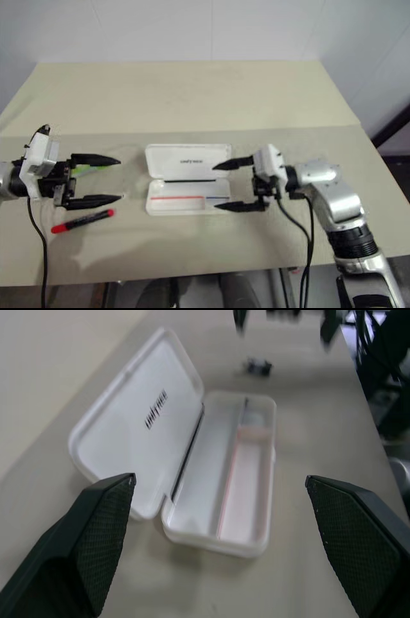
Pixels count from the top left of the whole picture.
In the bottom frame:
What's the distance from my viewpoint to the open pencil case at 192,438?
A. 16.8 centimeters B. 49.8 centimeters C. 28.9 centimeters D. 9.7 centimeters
C. 28.9 centimeters
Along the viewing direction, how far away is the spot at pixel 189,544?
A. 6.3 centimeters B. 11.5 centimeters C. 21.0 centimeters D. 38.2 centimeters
C. 21.0 centimeters
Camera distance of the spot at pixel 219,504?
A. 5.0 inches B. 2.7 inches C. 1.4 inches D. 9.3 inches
D. 9.3 inches
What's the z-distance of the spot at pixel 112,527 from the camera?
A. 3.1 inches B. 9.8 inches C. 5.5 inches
A. 3.1 inches
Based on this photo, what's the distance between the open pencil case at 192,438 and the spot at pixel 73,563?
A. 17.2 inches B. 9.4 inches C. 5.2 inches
B. 9.4 inches
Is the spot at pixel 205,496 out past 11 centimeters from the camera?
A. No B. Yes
B. Yes
